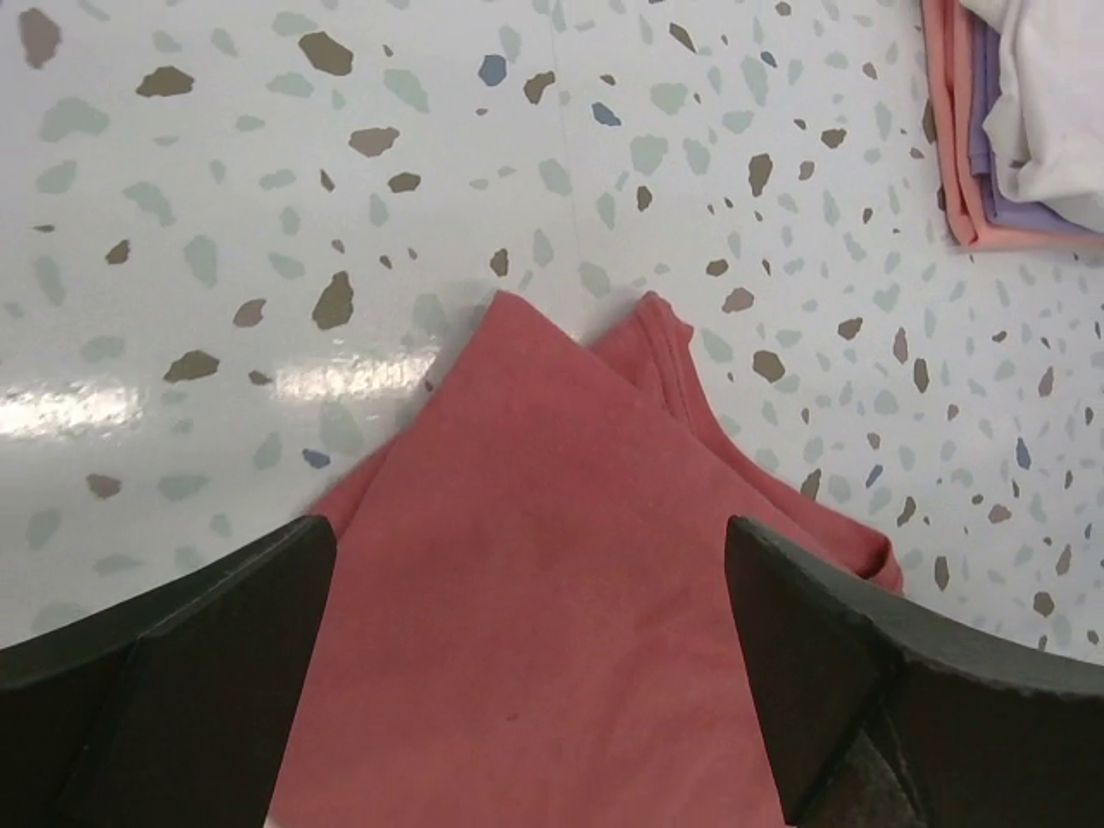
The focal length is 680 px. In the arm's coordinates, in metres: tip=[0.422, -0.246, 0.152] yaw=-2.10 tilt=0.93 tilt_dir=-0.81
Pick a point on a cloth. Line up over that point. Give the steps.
Cloth: pixel (526, 664)
Where the gripper would land: (426, 493)
Error right in the picture ≈ 0.041 m
Error up in the picture ≈ -0.070 m
Picture right, in the arm's axes = (cos(yaw), sin(yaw)) = (cos(-2.10), sin(-2.10)) = (-0.505, -0.863)
Picture up, in the arm's axes = (-sin(yaw), cos(yaw)) = (0.863, -0.505)
Move = error right × picture right + error up × picture up = 0.041 × (-0.505, -0.863) + (-0.070) × (0.863, -0.505) = (-0.081, 0.000) m
Goal = tip + move = (0.422, -0.246) + (-0.081, 0.000) = (0.341, -0.246) m
Length of the move = √((-0.081)² + 0.000²) = 0.081 m
Lined up to begin with (within 0.02 m)? 0.081 ≥ 0.02, so no
